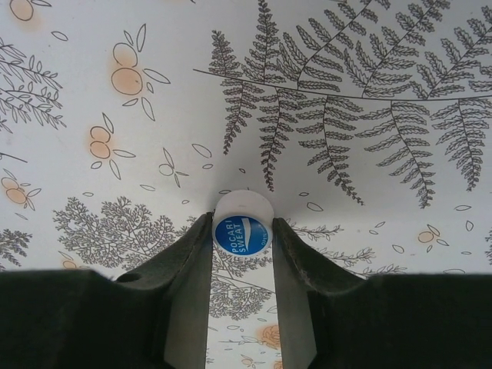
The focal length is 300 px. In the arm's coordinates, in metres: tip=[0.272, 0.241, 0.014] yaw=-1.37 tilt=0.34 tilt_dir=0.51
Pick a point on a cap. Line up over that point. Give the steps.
Cap: at (243, 219)
Where the gripper would land: (243, 222)
Gap right in the image: about 0.002 m
Gap up in the image: about 0.013 m
Image right, in the arm's axes = (cos(yaw), sin(yaw)) = (cos(-1.37), sin(-1.37)) = (0.199, -0.980)
Image up, in the arm's axes = (-sin(yaw), cos(yaw)) = (0.980, 0.199)
Move = gap right * image right + gap up * image up = 0.002 * (0.199, -0.980) + 0.013 * (0.980, 0.199) = (0.013, 0.001) m
Goal = tip + move = (0.272, 0.241) + (0.013, 0.001) = (0.285, 0.242) m
Length of the move = sqrt(0.013^2 + 0.001^2) = 0.013 m
Lined up to begin with (within 0.02 m)? 0.013 < 0.02, so yes
